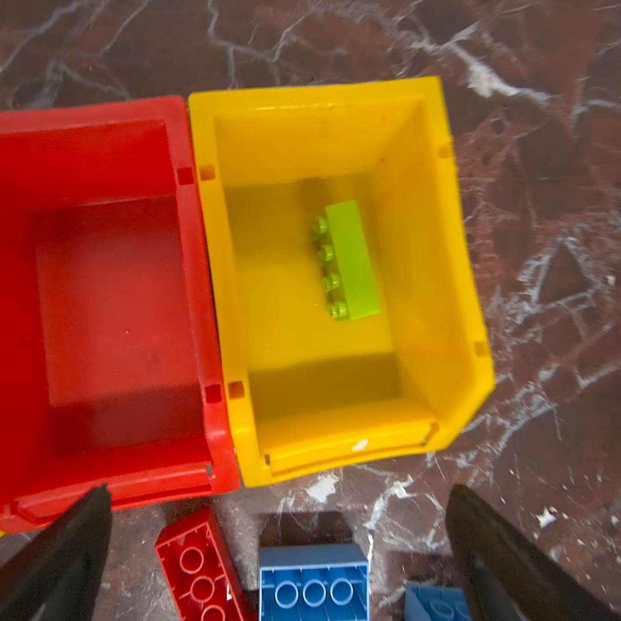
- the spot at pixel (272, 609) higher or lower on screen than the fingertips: Lower
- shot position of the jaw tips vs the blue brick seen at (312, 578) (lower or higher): Higher
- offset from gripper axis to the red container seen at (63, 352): Left 13 centimetres, then down 3 centimetres
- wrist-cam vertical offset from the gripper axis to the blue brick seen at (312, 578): Down 13 centimetres
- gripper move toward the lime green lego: Right 4 centimetres, then up 3 centimetres, then forward 13 centimetres
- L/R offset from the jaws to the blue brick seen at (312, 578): Right 2 centimetres
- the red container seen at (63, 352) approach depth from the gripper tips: 12 centimetres
